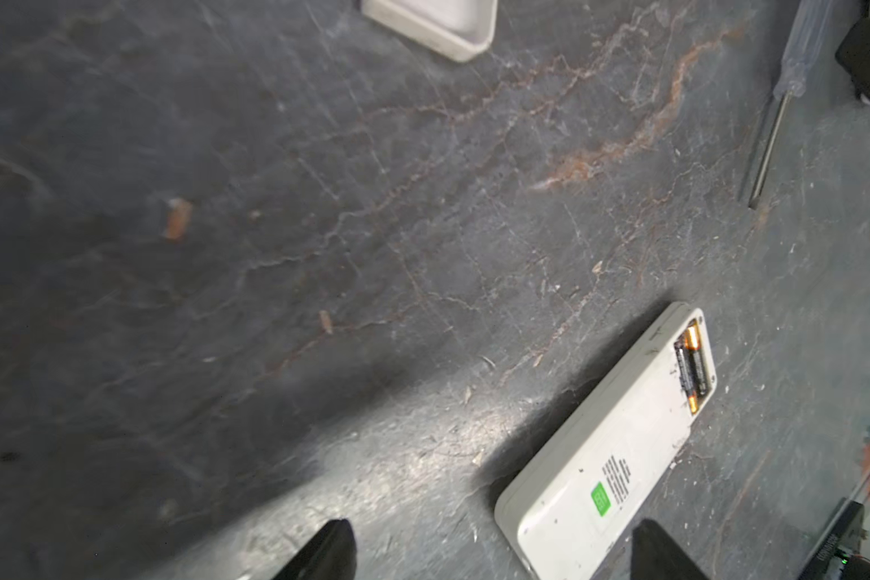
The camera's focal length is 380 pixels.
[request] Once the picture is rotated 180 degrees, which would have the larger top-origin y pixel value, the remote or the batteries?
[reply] the batteries
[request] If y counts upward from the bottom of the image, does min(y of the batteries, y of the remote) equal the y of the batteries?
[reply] no
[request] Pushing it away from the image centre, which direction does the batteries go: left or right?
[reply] right
